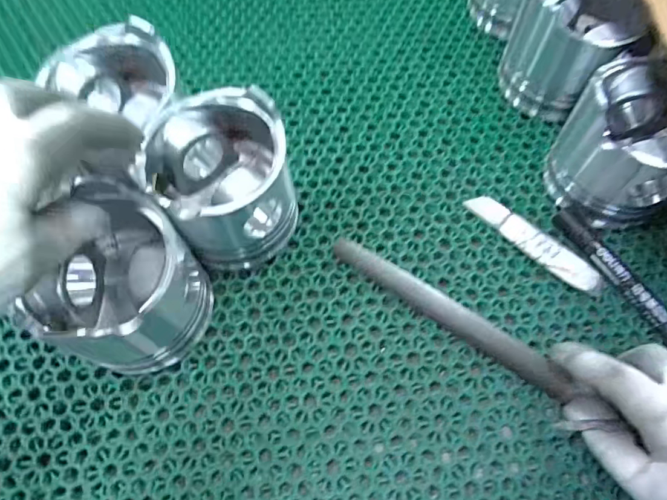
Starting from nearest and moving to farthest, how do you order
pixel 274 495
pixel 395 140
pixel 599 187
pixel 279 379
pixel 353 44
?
pixel 274 495
pixel 279 379
pixel 599 187
pixel 395 140
pixel 353 44

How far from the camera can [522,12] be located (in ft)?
1.185

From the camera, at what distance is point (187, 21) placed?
0.454m

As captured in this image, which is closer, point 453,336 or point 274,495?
point 274,495

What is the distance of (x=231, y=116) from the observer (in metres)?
0.333

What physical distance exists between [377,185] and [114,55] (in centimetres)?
20.5

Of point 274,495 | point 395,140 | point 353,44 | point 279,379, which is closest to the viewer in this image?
point 274,495

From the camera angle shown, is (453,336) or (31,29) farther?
(31,29)

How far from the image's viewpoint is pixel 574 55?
0.354m

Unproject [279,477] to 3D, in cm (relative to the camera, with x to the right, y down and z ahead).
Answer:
(-3.3, 14.1, 27.8)

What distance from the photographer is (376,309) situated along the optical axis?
1.058 feet

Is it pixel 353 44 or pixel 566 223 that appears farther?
pixel 353 44

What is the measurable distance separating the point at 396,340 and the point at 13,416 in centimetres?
25.2

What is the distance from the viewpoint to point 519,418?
28.7 cm

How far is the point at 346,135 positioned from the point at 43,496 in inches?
12.84

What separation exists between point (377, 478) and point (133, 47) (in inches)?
12.95

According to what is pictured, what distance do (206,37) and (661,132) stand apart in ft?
1.262

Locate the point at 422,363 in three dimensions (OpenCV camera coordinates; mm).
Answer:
(61, 77, 305)

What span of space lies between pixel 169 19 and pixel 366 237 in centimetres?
29.0

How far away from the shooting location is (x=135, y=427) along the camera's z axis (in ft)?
0.969

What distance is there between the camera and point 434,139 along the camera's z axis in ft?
1.266

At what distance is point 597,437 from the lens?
260 mm

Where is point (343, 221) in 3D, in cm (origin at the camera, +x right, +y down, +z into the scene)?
(0.9, -2.0, 35.6)
